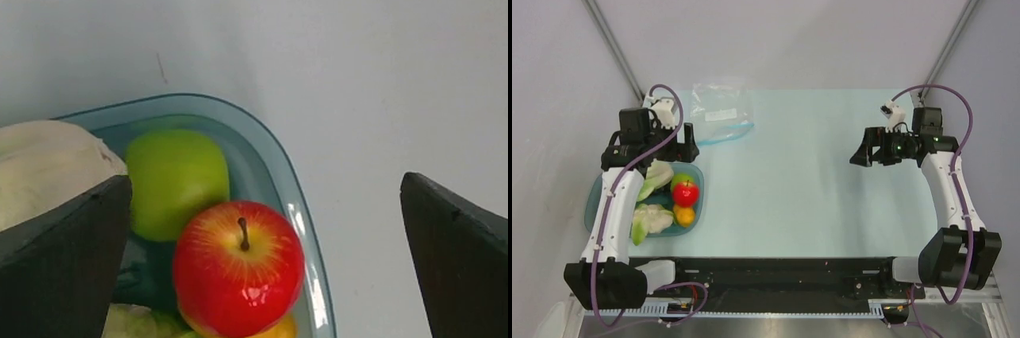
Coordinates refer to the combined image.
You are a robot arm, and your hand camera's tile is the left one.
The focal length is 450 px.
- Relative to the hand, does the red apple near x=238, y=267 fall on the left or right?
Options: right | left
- left
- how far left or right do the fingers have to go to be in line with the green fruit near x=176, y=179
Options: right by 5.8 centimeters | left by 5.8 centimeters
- left by 5.8 centimeters
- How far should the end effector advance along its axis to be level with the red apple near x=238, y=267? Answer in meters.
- 0.016 meters.
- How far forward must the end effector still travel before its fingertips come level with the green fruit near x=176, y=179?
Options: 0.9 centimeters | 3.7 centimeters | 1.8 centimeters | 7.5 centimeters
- 7.5 centimeters
